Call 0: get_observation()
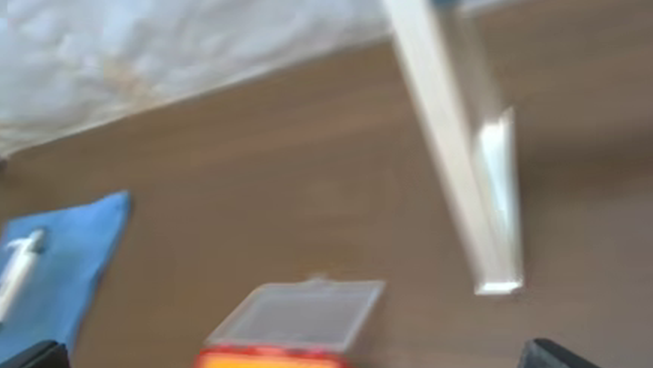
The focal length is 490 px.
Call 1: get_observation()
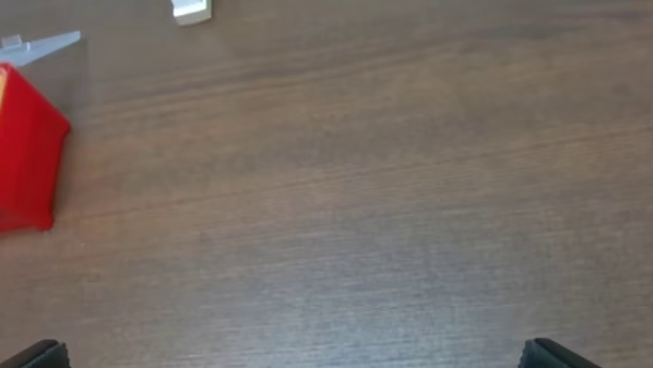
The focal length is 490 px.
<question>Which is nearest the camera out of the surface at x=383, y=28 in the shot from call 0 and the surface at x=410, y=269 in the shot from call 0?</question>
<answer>the surface at x=410, y=269 in the shot from call 0</answer>
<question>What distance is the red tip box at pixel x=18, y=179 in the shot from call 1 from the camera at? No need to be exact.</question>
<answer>268 millimetres</answer>
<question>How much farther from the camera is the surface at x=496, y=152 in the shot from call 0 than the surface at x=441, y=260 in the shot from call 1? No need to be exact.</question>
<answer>167 millimetres</answer>
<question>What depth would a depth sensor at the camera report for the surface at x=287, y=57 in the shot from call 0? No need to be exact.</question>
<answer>662 millimetres</answer>
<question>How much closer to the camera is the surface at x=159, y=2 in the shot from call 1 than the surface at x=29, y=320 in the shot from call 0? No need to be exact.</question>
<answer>224 millimetres</answer>
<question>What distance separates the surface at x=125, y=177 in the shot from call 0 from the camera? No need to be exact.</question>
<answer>699 millimetres</answer>
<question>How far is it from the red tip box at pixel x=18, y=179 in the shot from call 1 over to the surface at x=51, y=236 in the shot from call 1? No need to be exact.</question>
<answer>42 millimetres</answer>
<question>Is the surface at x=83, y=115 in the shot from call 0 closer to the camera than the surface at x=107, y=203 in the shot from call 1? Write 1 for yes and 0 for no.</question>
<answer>0</answer>
